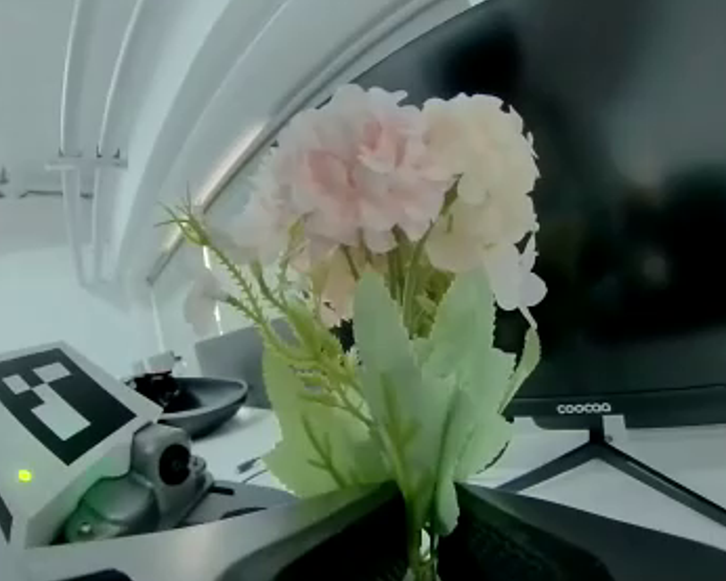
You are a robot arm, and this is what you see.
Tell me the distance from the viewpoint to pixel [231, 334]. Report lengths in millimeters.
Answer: Approx. 899 millimeters.
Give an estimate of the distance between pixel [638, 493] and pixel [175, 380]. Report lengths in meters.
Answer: Approx. 1.110 meters.
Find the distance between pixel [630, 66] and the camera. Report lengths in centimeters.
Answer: Approx. 14.4 centimeters.
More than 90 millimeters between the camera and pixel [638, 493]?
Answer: Yes.
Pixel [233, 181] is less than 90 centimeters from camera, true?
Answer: No.
